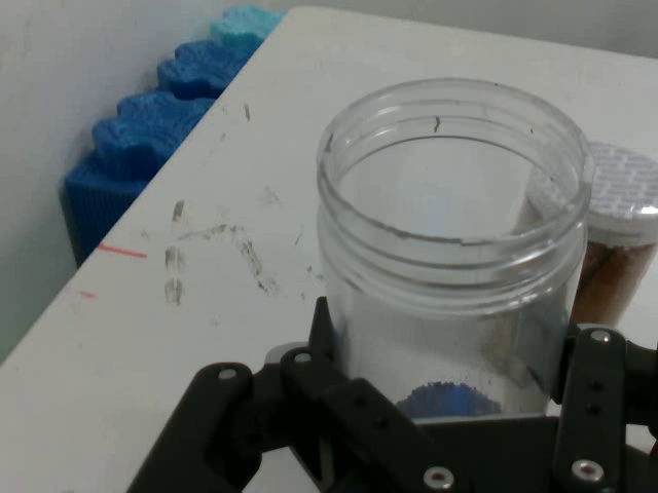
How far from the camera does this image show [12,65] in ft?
1.681

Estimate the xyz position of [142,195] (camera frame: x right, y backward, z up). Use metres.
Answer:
(-0.137, -0.455, 0.037)

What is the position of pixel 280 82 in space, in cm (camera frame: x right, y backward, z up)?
(-4.9, -61.0, 16.0)

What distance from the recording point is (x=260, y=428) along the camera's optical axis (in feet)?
0.459

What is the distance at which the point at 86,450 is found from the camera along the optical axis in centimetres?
30.3

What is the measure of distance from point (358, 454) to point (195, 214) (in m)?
0.357

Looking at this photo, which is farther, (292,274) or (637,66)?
(637,66)

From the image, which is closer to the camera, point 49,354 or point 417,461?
point 417,461

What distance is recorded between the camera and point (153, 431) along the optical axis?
31.4 centimetres

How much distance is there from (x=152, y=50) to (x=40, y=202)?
24.3cm

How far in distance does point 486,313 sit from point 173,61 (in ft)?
2.193

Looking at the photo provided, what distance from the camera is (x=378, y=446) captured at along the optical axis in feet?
0.339

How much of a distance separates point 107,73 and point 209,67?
12.5 centimetres

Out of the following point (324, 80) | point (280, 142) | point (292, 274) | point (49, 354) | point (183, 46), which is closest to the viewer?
point (49, 354)

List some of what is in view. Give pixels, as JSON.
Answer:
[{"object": "jar", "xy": [453, 204]}]

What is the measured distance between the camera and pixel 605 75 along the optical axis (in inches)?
27.09

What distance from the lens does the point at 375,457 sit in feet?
0.330

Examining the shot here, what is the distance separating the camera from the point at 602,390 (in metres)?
0.121
